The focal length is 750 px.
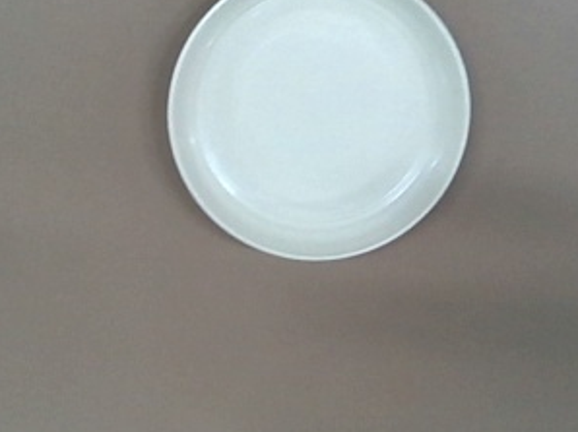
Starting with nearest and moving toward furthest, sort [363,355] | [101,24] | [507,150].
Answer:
1. [101,24]
2. [507,150]
3. [363,355]

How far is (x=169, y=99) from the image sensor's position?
51.1 cm

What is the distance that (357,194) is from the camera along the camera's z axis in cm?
53.0

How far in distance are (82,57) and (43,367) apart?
0.24m

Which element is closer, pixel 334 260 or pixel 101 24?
pixel 101 24

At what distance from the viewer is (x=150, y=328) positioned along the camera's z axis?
56.1cm

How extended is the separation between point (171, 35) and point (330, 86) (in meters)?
0.11

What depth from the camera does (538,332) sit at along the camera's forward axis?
570 millimetres

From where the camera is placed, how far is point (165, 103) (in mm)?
512

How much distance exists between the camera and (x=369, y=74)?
0.51 meters

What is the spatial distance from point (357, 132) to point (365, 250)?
0.08 metres

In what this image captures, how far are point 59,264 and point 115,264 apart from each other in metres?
0.04

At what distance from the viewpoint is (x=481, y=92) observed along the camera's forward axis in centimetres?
51.6

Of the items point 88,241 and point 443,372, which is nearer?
point 88,241

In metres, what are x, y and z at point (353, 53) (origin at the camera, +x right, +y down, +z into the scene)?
(0.043, -0.110, 0.502)

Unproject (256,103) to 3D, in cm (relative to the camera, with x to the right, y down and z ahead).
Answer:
(-2.2, -7.7, 50.9)

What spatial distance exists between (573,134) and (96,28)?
0.34m

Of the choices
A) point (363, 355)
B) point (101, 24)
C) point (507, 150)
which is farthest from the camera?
point (363, 355)

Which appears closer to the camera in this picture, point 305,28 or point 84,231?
point 305,28

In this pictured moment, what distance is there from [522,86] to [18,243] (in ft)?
1.22

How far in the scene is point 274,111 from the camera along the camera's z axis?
51.2cm

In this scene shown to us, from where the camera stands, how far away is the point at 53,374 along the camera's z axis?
1.870ft

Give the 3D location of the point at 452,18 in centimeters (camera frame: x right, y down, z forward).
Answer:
(11.0, -13.3, 50.1)
